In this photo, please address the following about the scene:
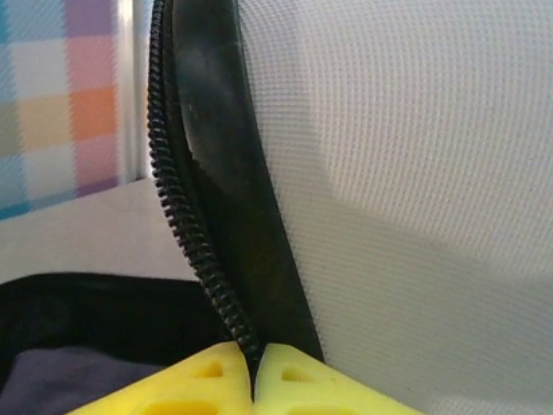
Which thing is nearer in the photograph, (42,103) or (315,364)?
(315,364)

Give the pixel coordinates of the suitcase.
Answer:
(468, 123)

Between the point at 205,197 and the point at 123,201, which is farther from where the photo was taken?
the point at 123,201

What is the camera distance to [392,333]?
0.10 meters

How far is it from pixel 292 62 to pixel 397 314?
0.155 ft

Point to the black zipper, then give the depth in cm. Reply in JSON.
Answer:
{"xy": [190, 231], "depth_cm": 9.4}

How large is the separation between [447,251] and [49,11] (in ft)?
2.71

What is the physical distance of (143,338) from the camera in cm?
49.9

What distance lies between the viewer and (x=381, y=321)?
0.313ft

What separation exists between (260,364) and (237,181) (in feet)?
0.10

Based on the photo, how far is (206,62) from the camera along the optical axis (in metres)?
0.09

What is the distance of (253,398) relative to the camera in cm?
7.3

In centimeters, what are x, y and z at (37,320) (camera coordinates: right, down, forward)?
(-20.9, 9.8, 45.4)

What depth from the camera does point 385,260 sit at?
3.63 inches

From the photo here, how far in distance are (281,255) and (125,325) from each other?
43.6 centimetres

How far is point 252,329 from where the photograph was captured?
9.5 cm

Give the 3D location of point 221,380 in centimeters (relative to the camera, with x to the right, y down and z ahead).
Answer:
(-0.8, 2.5, 7.8)

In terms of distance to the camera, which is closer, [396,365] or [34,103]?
[396,365]

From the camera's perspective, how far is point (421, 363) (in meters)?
0.10
